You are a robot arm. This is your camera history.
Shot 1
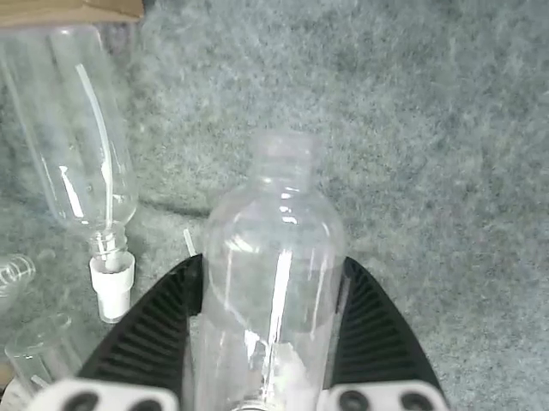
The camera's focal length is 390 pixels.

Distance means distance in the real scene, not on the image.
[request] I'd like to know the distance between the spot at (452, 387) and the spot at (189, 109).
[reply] 23.9 cm
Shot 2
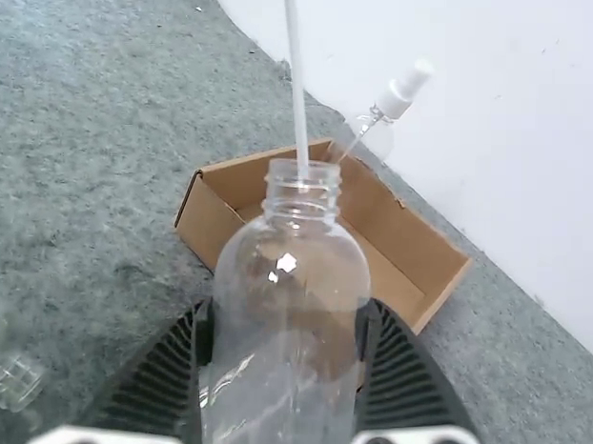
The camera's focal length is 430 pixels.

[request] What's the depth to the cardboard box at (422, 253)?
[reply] 35.5 cm
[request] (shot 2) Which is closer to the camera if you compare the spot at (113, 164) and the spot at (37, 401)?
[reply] The spot at (37, 401)
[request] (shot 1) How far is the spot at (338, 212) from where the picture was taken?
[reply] 21.8 cm
